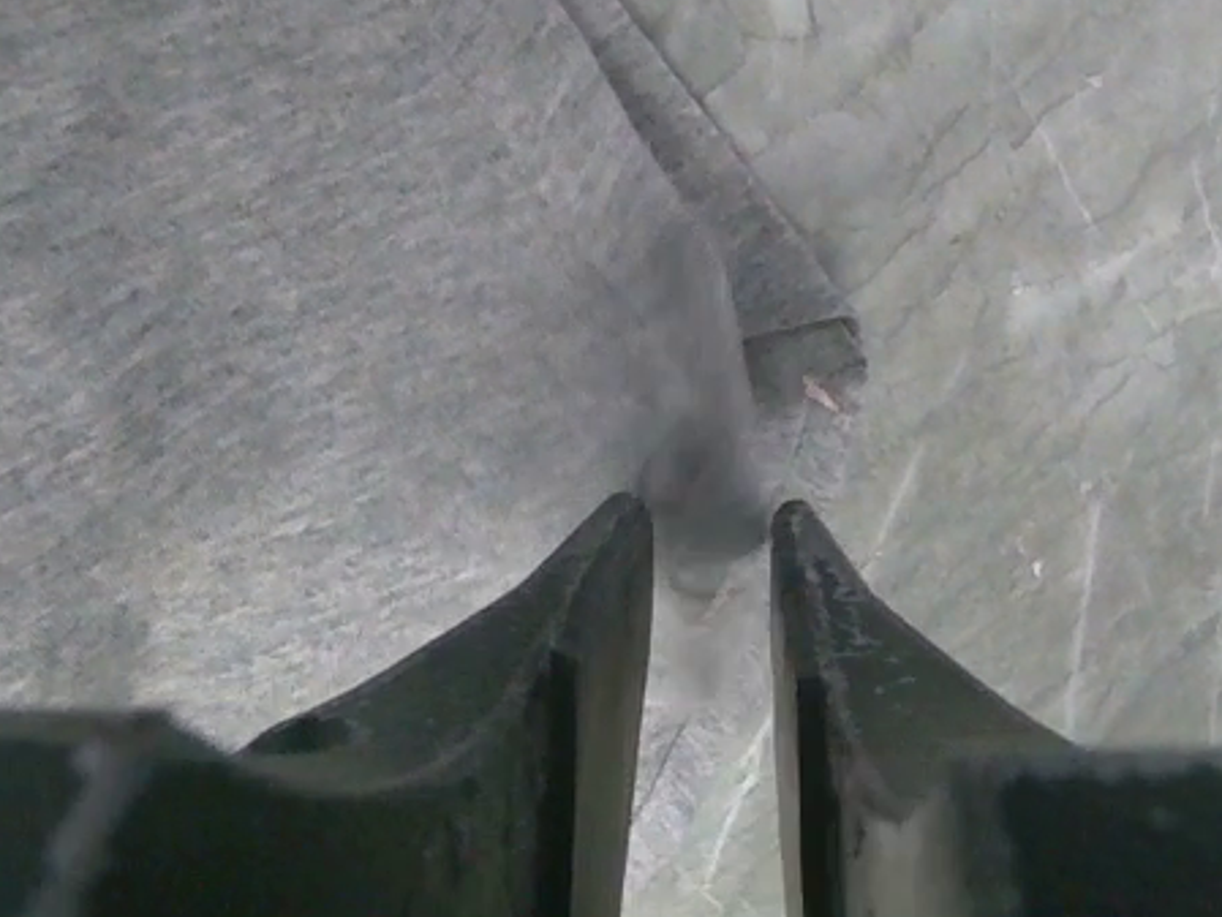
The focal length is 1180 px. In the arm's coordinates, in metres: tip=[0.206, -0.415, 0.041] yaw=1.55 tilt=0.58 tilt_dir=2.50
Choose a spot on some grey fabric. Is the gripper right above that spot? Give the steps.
Grey fabric: at (170, 289)
Spot straight below the gripper: (654, 432)
Error right in the image ≈ -0.060 m
Error up in the image ≈ 0.029 m
Image right, in the arm's axes = (cos(yaw), sin(yaw)) = (cos(1.55), sin(1.55)) = (0.021, 1.000)
Image up, in the arm's axes = (-sin(yaw), cos(yaw)) = (-1.000, 0.021)
Move = error right * image right + error up * image up = -0.060 * (0.021, 1.000) + 0.029 * (-1.000, 0.021) = (-0.030, -0.059) m
Target = tip + move = (0.206, -0.415) + (-0.030, -0.059) = (0.176, -0.474) m
Distance to move = sqrt((-0.030)^2 + (-0.059)^2) = 0.066 m
Lined up (within 0.02 m)? 0.066 >= 0.02, so no
